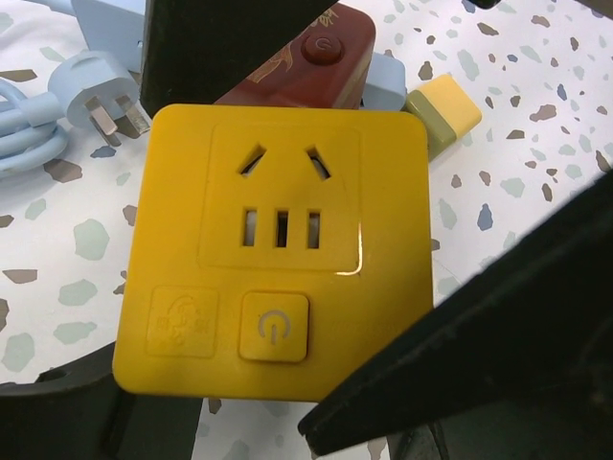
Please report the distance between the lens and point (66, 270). approx. 17.4 cm
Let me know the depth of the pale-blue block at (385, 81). approx. 19.5 cm
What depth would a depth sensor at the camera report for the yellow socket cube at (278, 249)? approx. 7.0 cm
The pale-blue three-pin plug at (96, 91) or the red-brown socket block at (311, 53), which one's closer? the red-brown socket block
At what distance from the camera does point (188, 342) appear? approx. 6.7 cm
